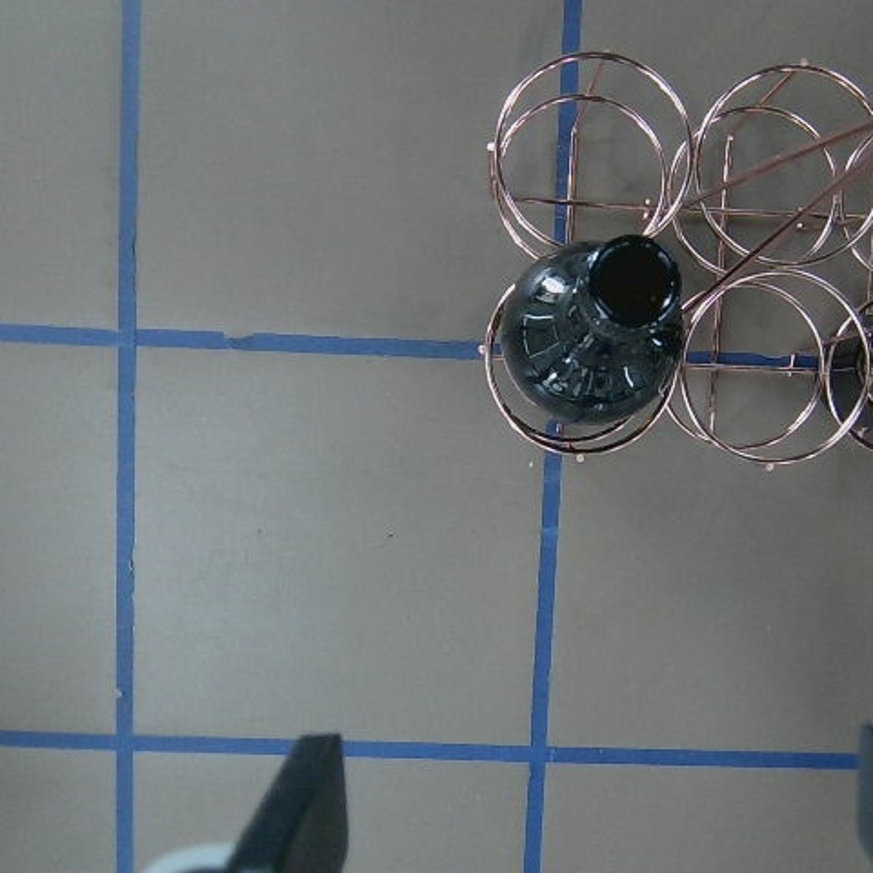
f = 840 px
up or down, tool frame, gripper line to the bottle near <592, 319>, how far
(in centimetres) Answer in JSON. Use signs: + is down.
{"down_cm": -8.4}
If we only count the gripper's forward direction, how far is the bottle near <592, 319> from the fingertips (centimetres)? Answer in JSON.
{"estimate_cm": 8.4}
